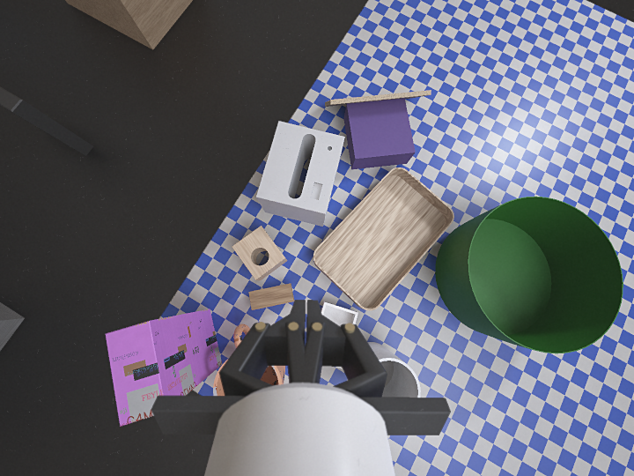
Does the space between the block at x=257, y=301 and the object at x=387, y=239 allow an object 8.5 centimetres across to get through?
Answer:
no
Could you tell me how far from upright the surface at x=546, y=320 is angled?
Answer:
3°
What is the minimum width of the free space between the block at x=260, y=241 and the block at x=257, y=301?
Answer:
1.4 centimetres
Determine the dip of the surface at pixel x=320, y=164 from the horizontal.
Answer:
0°
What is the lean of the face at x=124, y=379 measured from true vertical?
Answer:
90°
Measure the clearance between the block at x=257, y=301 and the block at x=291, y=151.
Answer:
10.1 centimetres
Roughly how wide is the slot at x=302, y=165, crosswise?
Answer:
1.9 centimetres
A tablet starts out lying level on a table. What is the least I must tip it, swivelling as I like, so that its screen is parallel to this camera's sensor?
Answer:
10°
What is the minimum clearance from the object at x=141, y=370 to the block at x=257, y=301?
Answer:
6.5 centimetres
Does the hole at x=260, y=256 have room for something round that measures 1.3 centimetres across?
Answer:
yes
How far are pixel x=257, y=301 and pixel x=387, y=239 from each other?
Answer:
22.7 centimetres
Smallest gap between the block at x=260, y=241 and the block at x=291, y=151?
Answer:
3.0 centimetres
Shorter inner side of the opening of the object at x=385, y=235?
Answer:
12.1 centimetres
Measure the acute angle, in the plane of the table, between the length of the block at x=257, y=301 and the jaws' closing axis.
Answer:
12°
